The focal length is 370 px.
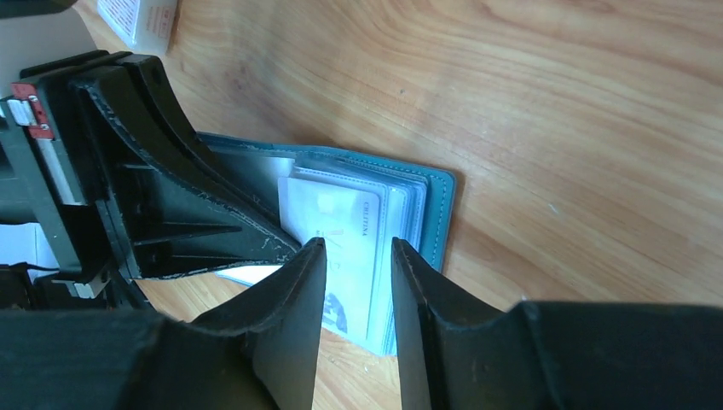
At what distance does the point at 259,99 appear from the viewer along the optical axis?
0.234m

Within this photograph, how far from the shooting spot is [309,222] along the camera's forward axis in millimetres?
187

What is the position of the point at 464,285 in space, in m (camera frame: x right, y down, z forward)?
(0.049, 0.038, 0.168)

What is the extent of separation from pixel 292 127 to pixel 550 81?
14.0 cm

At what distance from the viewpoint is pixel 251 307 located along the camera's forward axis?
0.078 m

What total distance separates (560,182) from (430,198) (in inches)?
2.04

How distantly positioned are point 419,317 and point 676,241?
0.103m

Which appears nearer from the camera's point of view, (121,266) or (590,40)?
(590,40)

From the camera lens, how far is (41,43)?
0.451ft

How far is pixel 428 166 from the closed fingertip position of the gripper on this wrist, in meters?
0.056

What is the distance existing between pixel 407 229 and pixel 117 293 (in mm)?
392

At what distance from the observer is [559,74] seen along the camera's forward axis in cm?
13.2

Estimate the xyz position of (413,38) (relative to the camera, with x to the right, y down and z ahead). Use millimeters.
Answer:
(25, -74, 164)

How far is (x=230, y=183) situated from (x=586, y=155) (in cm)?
15.5

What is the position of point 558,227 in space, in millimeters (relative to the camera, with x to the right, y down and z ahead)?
(77, 10, 140)

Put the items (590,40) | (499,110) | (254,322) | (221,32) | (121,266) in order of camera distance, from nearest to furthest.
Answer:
1. (254,322)
2. (590,40)
3. (499,110)
4. (121,266)
5. (221,32)

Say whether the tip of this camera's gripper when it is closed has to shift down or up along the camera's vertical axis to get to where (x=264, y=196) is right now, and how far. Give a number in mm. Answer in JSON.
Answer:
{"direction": "up", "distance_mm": 21}

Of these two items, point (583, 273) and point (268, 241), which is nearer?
point (583, 273)

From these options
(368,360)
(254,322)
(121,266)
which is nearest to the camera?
(254,322)

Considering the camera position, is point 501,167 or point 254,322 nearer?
point 254,322

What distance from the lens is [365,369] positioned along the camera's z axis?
215mm

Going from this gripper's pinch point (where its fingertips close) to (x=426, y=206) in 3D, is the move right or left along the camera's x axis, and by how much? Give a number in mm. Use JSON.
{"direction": "right", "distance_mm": 37}

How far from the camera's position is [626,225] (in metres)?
0.127

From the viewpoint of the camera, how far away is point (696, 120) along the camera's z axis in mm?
112

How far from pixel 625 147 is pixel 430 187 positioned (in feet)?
0.237

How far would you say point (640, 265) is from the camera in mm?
126

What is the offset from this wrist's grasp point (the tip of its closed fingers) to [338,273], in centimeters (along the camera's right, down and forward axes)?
(-0.4, 1.8, 3.9)
